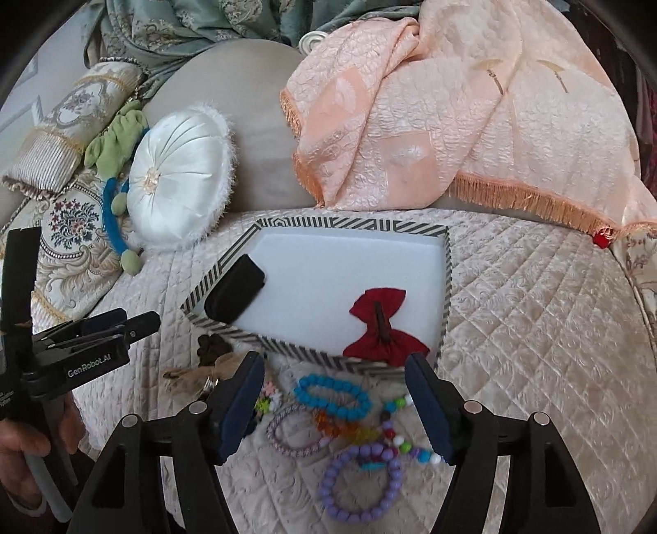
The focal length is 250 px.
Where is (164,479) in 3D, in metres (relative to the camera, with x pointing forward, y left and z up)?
(0.175, 0.184, -0.208)

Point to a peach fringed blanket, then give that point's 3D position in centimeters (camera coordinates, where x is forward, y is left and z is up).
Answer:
(451, 123), at (31.1, -19.8, 27.6)

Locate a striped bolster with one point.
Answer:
[59, 140]

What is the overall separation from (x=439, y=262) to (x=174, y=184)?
0.544m

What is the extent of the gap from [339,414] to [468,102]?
1.569ft

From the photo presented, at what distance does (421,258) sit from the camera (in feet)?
1.112

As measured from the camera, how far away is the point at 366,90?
13.53 inches

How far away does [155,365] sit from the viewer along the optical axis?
0.953 feet

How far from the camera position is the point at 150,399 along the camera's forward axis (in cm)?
24.8

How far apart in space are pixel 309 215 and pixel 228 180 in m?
0.196

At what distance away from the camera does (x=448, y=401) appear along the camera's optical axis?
0.243 feet

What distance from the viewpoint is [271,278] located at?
1.213 ft

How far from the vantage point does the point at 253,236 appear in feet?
1.443

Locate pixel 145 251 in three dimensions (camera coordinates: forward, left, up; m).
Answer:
(0.603, 0.556, 0.122)

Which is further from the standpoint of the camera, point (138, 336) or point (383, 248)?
point (383, 248)

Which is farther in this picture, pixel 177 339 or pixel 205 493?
pixel 177 339

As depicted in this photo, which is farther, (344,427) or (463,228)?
(463,228)

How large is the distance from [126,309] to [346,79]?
2.071 ft

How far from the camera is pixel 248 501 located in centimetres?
15.8
